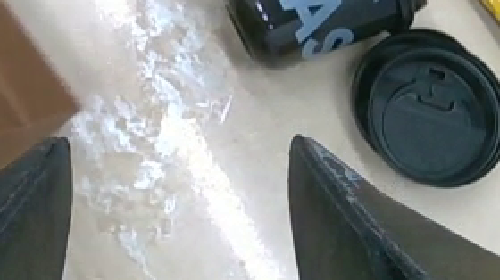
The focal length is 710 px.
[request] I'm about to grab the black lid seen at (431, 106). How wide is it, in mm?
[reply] 104 mm.
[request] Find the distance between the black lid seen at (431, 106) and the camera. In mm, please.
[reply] 449 mm.
